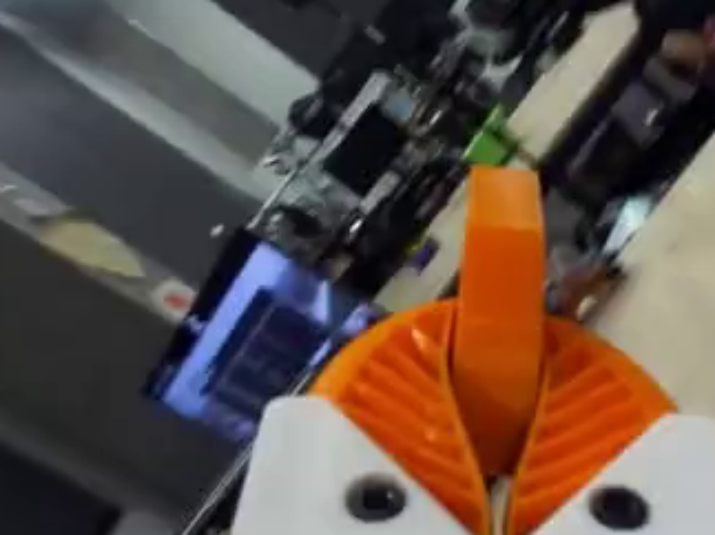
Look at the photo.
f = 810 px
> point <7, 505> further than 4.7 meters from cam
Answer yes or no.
no
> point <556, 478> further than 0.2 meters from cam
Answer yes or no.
no
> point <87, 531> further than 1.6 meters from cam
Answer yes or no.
yes
